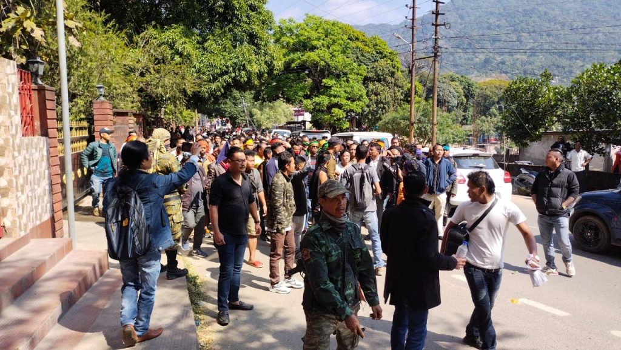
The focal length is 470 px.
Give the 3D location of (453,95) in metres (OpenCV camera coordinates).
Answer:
(20.00, -11.13, 66.38)

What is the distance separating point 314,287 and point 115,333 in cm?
229

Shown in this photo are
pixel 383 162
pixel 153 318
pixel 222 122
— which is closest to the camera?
pixel 153 318

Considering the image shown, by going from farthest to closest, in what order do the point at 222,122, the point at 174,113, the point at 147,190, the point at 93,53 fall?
the point at 222,122 > the point at 174,113 > the point at 93,53 > the point at 147,190

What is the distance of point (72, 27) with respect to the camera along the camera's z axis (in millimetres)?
8422

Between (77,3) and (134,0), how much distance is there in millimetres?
8757

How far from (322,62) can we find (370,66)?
7877mm

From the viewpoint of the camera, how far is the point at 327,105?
3541 cm

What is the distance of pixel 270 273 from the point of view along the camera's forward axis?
5992mm

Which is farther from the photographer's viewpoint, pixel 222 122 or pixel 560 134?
pixel 222 122

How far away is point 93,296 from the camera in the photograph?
5.06 meters

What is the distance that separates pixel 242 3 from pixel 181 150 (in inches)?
605

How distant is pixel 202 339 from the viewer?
4484mm

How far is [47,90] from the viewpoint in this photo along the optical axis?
256 inches

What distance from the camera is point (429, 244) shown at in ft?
11.2

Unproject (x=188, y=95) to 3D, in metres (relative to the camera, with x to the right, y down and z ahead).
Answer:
(-5.45, -3.54, 21.14)

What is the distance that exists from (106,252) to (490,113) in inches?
2566

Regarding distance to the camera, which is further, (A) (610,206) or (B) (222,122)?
(B) (222,122)

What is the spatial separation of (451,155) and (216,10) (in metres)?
15.4

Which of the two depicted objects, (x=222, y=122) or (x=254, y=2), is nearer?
(x=254, y=2)

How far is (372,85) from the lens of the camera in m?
40.3

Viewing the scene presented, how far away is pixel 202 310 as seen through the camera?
17.2ft

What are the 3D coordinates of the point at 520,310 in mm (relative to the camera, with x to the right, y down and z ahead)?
(2413, 1560, 5441)
